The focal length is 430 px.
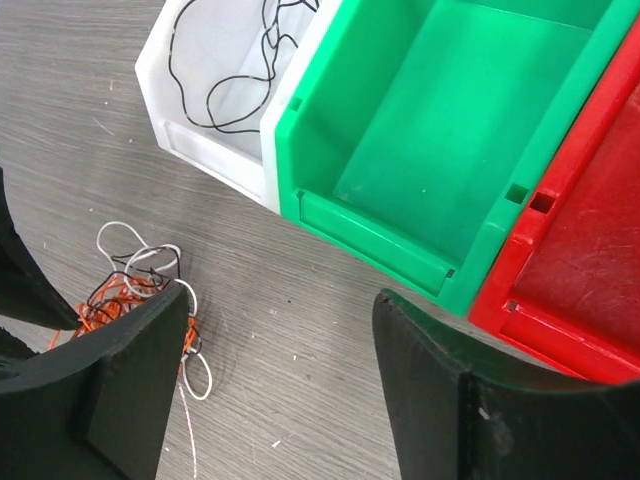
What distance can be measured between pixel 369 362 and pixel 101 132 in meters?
0.317

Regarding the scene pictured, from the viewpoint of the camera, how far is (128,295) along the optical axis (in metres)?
0.295

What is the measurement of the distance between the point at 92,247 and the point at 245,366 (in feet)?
0.617

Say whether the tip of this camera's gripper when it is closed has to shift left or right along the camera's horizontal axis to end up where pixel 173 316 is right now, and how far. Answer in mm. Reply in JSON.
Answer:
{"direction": "left", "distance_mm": 30}

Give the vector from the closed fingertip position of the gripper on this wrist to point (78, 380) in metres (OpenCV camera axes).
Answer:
(-0.026, 0.004, -0.078)

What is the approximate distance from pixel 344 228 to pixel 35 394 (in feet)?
0.638

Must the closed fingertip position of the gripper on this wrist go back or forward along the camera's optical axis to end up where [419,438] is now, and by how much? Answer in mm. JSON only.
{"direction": "back", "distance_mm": 48}

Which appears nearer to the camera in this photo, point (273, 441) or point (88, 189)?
point (273, 441)

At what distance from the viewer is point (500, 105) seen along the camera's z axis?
0.257 meters

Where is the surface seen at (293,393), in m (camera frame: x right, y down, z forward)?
(-0.018, 0.101, 0.281)

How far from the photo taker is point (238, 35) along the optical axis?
31.8cm

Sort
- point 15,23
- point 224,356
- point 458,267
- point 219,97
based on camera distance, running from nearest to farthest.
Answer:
1. point 458,267
2. point 224,356
3. point 219,97
4. point 15,23

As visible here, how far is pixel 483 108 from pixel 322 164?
9.9 centimetres

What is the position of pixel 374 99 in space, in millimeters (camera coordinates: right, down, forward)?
(33, -88, 274)

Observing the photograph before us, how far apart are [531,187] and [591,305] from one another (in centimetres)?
9.2

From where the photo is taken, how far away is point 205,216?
32.8 cm

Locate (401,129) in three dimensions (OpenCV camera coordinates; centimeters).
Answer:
(5.0, -6.9, 27.7)

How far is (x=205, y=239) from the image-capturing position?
0.325 m

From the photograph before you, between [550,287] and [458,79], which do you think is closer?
[550,287]

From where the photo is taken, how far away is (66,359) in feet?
0.260

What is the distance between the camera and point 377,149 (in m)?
0.280

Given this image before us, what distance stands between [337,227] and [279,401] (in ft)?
0.415

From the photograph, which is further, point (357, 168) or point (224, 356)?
point (224, 356)

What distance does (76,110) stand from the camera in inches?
16.05

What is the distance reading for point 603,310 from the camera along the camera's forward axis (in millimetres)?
225

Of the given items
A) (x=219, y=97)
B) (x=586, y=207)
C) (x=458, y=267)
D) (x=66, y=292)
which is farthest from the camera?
(x=66, y=292)

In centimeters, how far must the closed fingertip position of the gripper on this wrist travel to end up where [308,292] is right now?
14.0
